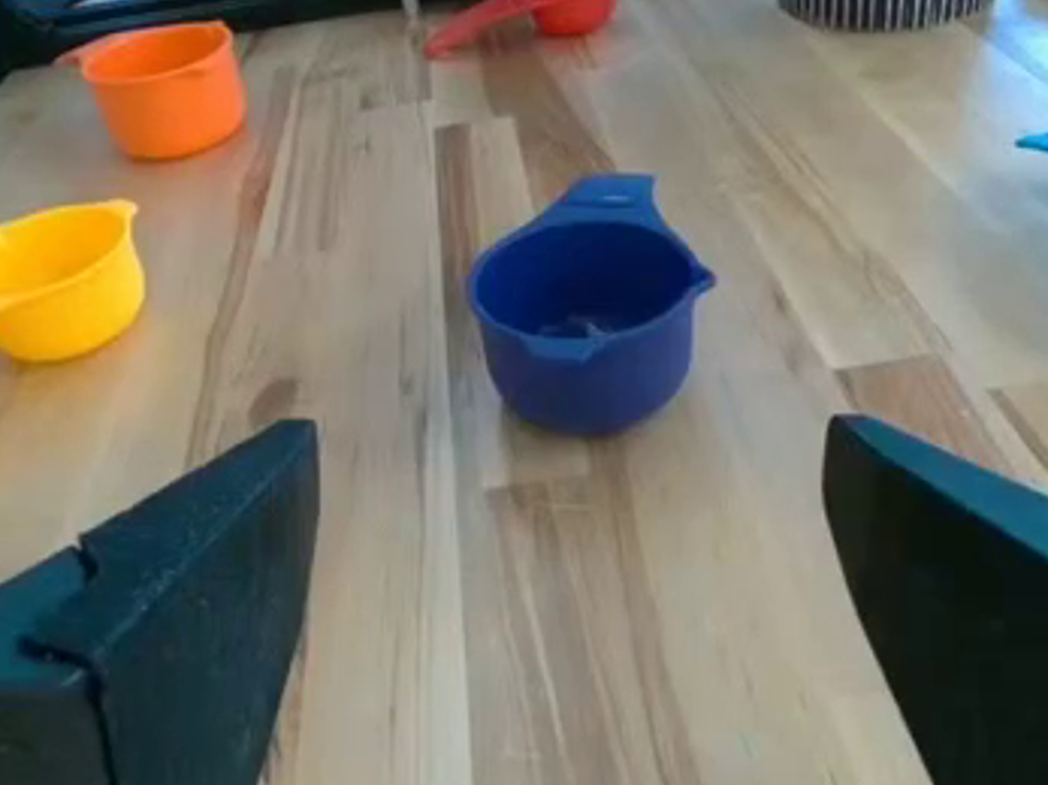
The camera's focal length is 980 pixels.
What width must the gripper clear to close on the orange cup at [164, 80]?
7.6 cm.

